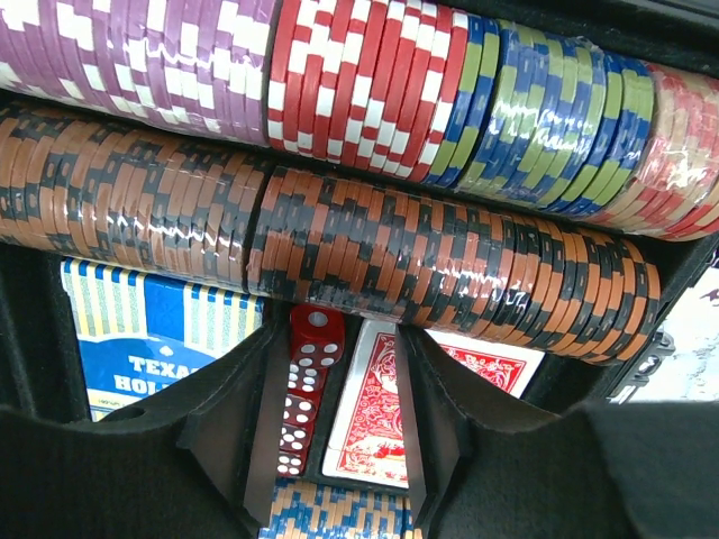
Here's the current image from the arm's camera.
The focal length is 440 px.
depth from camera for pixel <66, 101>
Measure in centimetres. 10.1 centimetres
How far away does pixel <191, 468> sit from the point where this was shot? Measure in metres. 0.062 metres
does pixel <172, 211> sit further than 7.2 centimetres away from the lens Yes
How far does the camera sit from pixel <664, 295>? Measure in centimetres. 11.9 centimetres
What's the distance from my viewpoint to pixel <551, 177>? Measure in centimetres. 9.8 centimetres
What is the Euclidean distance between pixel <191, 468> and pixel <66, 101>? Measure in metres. 0.090 metres
